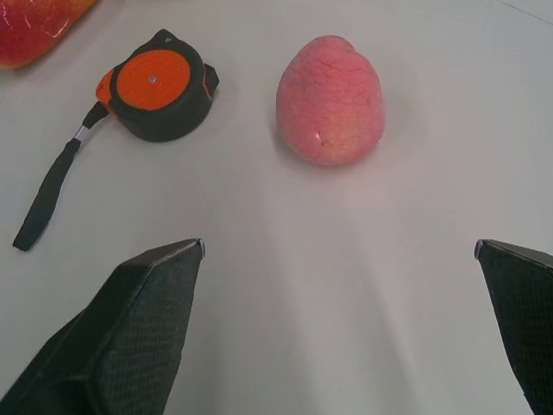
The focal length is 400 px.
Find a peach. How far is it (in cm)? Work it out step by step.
Pixel: (331, 112)
Edges: (290, 65), (372, 147)
Apparent size = √((372 − 290)² + (147 − 65)²) = 116 px
Real size ≈ 6.1 cm
Depth = focal length × real size / apparent size = 400 × 6.1 / 116 = 21.0 cm
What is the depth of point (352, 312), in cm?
19.1
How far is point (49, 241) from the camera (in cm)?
22.4
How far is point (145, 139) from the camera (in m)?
0.240
